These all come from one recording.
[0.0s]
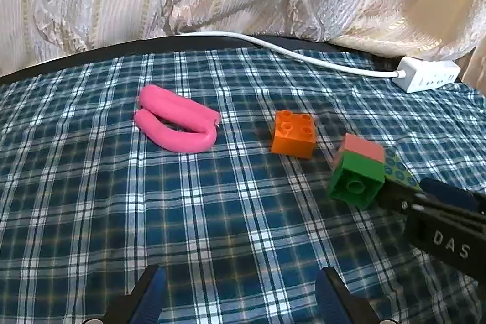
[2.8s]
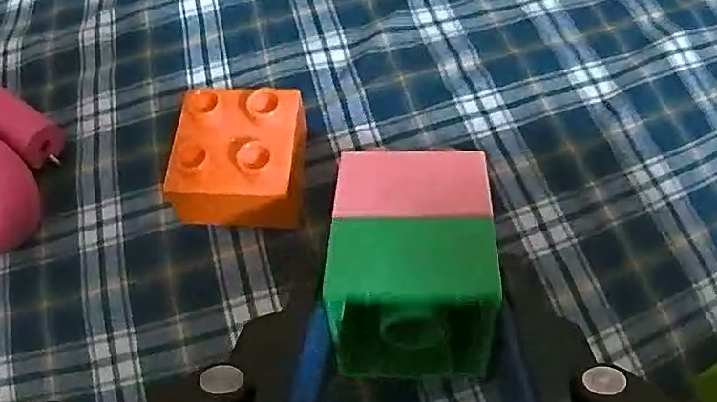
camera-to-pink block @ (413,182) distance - 0.119 m
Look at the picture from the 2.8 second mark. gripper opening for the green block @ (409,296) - 0.031 m
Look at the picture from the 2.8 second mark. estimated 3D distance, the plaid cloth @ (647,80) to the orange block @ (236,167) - 0.127 m
